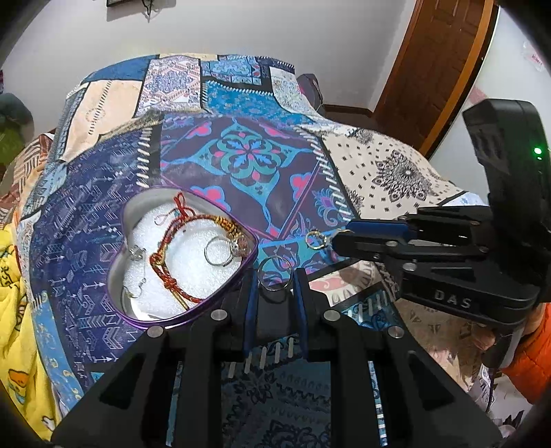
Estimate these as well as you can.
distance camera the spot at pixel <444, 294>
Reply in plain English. Looks like 67 mm.
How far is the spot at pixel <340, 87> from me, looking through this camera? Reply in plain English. It's 1555 mm away.
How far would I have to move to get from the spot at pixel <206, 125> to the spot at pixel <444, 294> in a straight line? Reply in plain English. Looks like 264 mm.
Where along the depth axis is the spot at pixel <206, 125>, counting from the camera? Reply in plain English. It's 222 mm away.
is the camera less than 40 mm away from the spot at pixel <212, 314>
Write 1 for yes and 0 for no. 0
